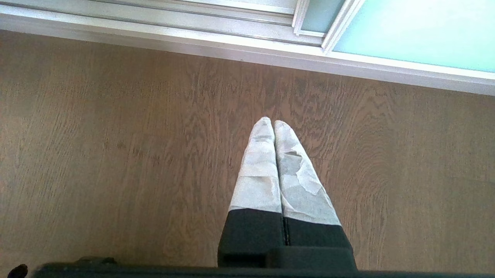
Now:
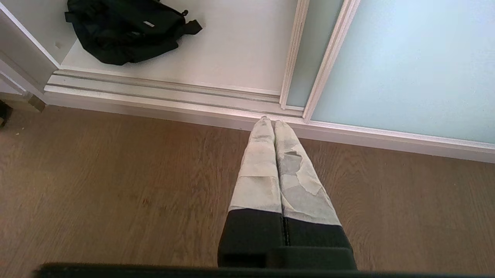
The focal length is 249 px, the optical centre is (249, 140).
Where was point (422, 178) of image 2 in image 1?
[459, 122]
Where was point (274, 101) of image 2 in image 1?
[285, 24]
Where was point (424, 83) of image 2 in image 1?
out of view
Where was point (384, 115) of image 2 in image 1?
[436, 47]
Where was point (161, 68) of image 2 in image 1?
out of view
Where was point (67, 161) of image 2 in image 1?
[39, 105]
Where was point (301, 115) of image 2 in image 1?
[320, 43]
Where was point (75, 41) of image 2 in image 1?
out of view
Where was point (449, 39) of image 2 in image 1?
out of view
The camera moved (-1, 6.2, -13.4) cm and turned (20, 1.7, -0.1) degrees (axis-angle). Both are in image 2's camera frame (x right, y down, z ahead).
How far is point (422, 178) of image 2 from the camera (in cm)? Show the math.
Match in image 1: (459, 122)
Lens distortion: small
Without the rotation = (459, 122) rotated by (-20, -1.7, 0.1) degrees = (454, 210)
Shift in x = 454 - 422 = 32 px
Pixels from centre = 454 - 249 = 205 px
Depth = (focal length * move right - pixels from centre * move ahead) / shift = (249 * (-1) - 205 * (-13.4)) / 32 = (-249 - (-2747)) / 32 = 2498 / 32 = 78.1 cm
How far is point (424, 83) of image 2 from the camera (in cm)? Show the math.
Match in image 1: out of view, so can't triangulate
Depth ~ 53.0 cm
